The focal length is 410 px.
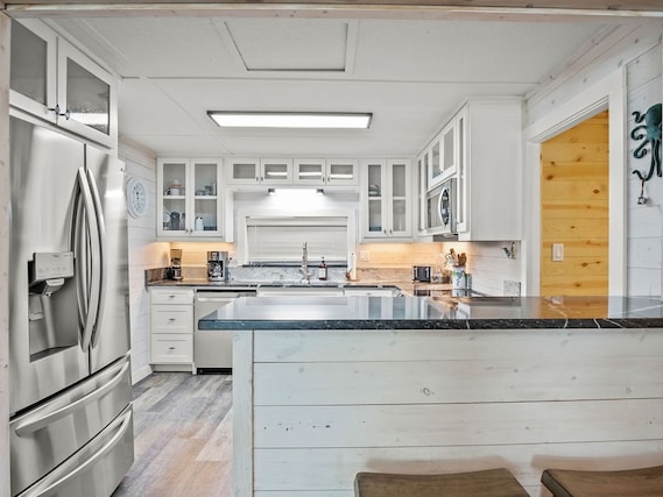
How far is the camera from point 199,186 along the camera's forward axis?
4.57 metres

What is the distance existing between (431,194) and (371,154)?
3.28 feet

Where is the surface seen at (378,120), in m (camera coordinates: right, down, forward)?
(0.36, -0.99, 3.16)

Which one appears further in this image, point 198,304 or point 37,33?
point 198,304

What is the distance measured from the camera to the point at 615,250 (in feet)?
5.90

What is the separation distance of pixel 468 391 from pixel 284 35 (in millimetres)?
1694

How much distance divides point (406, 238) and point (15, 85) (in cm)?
354

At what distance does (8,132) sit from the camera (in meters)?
1.48

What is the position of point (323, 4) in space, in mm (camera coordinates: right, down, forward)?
(-26, -814, 1372)

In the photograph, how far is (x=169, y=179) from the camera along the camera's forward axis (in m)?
4.59

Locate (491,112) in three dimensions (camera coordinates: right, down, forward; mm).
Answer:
(1046, -892, 2652)

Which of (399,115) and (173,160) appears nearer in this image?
(399,115)

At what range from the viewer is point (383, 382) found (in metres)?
1.29

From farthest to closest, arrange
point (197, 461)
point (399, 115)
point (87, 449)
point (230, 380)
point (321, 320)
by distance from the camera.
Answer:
point (230, 380) → point (399, 115) → point (197, 461) → point (87, 449) → point (321, 320)

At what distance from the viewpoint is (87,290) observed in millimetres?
1841

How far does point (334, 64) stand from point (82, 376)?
1.93 metres

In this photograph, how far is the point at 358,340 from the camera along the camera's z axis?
4.22 feet

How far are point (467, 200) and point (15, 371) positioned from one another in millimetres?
2456

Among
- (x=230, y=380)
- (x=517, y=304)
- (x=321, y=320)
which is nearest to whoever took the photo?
(x=321, y=320)

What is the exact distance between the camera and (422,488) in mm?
1080

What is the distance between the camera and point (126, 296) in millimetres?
2223

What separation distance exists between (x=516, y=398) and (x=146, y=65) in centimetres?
237

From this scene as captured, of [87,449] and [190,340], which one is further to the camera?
[190,340]
